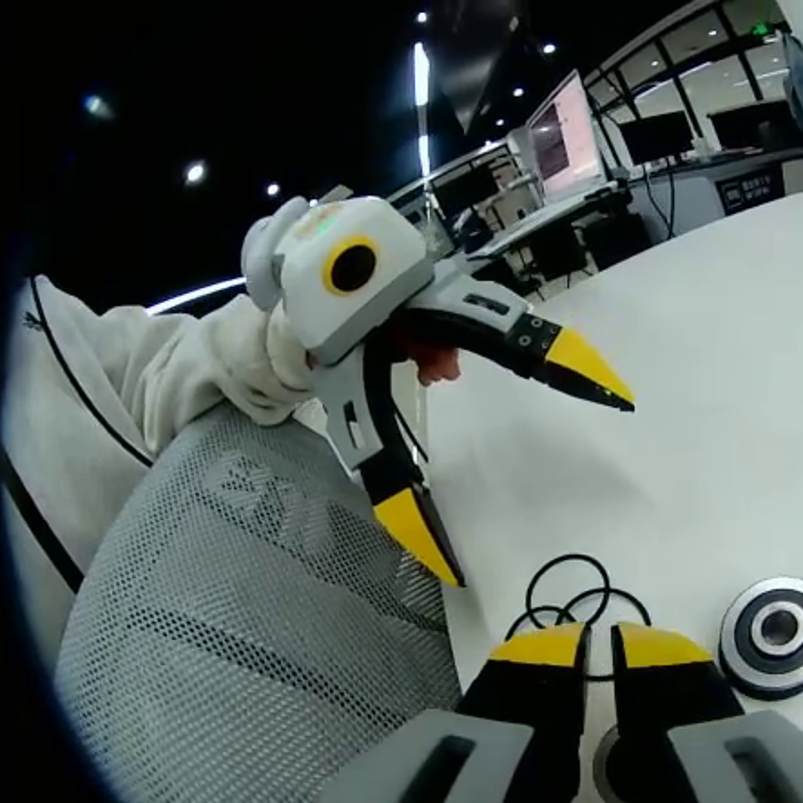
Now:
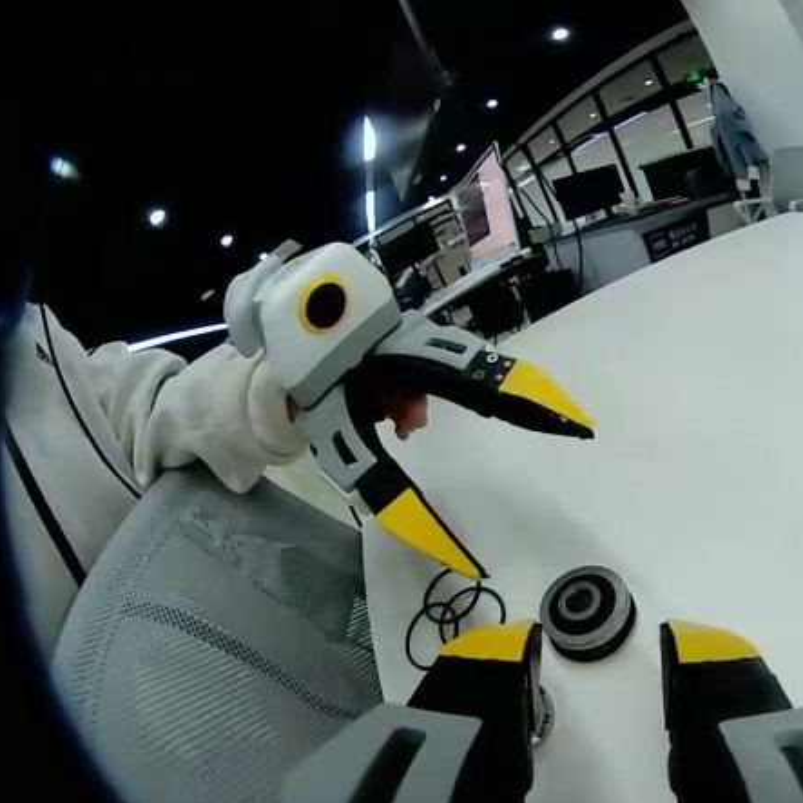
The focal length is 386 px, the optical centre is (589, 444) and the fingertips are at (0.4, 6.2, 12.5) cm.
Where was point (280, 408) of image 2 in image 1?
[300, 358]
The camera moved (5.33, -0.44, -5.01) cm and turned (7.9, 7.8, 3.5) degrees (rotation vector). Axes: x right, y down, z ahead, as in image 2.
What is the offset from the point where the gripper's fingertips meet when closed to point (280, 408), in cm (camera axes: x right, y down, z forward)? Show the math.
Same point in image 1: (300, 358)
Lens distortion: too large to triangulate
Depth by eye: about 17.6 cm
Right of the camera: about -18.6 cm
Down from the camera: about -2.2 cm
From the fingertips = (right, down, depth) - fingertips = (-18.6, -2.2, 17.6) - (0.4, 6.2, 12.5) = (-19.0, -8.4, 5.1) cm
Between the fingers? no
